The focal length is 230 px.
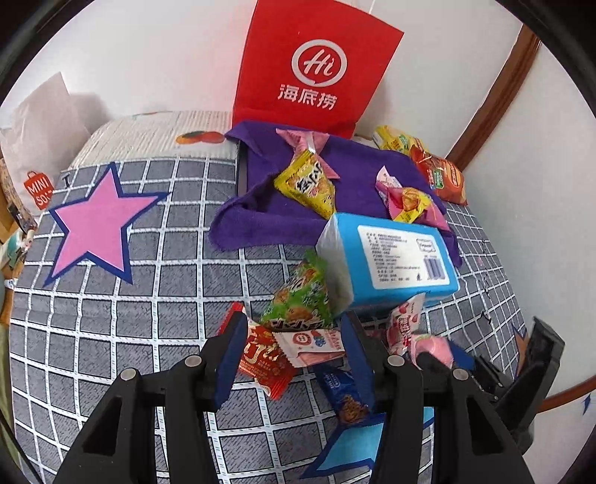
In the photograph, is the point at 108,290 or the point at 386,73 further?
the point at 386,73

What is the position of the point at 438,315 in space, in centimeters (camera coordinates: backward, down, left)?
(-25.6, 7.6, -19.2)

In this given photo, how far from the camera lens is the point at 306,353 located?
155 millimetres

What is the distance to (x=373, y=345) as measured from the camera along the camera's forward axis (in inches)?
3.31

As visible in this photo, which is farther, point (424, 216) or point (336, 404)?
point (424, 216)

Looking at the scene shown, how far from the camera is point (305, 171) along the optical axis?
244mm

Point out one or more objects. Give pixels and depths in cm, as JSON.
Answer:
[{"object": "orange snack pack", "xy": [443, 175], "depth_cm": 40.0}, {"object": "green packet", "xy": [298, 294], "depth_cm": 17.3}, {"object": "dark blue wrapper", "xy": [343, 391], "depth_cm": 16.7}, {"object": "white-pink packet", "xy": [313, 343], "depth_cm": 16.5}, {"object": "red packet", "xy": [265, 365], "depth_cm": 15.8}, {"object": "yellow snack packet", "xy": [307, 184], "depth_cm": 25.0}]

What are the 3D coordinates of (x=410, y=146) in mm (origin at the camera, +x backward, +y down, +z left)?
(-420, -250, -259)

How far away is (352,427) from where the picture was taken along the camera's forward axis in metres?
0.16

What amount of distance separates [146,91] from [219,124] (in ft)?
0.62

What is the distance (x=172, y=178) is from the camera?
0.25 meters

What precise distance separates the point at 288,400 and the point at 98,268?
22.1 centimetres

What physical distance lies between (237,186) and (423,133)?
588mm

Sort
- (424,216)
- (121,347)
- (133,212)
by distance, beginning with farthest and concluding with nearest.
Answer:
(424,216) → (133,212) → (121,347)

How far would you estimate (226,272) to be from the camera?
212mm

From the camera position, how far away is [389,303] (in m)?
0.20

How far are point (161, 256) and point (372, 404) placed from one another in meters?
0.21

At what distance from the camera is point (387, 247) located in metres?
0.21
